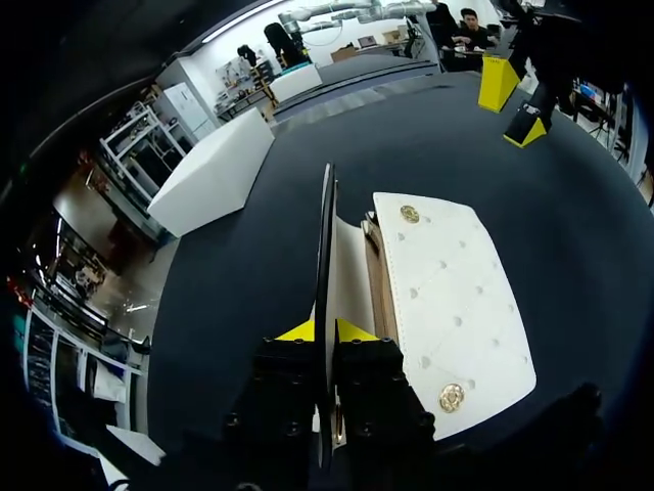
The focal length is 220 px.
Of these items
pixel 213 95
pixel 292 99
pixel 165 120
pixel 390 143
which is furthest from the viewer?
pixel 213 95

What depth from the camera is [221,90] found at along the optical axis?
3.948 meters

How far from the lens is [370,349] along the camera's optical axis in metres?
0.081

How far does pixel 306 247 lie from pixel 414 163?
0.811 feet

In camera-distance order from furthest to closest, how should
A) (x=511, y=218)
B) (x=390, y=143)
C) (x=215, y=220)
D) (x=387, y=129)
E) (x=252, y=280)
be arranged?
(x=215, y=220) → (x=387, y=129) → (x=390, y=143) → (x=252, y=280) → (x=511, y=218)

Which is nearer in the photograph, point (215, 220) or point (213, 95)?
point (215, 220)

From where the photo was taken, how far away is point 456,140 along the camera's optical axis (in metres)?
0.350

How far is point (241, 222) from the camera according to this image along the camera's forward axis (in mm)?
456

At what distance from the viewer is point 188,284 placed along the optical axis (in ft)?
1.344

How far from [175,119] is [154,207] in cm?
423.3

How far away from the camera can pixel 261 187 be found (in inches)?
20.40

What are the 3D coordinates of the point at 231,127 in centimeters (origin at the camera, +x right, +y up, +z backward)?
(-29.4, 36.1, -55.4)

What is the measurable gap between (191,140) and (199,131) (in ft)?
1.387

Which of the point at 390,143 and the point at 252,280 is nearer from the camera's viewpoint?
the point at 252,280

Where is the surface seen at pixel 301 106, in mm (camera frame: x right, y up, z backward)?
(-132, 736, -991)

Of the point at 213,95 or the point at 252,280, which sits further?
the point at 213,95

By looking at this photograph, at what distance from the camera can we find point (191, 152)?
2.060 feet

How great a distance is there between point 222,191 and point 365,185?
12.76 inches

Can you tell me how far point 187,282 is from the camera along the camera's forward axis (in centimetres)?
41.7

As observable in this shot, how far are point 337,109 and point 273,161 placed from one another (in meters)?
0.323

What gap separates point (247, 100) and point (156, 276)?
442.1cm

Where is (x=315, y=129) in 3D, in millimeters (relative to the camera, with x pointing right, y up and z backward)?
(-36, 367, -625)

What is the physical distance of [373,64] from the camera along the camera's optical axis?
1167mm
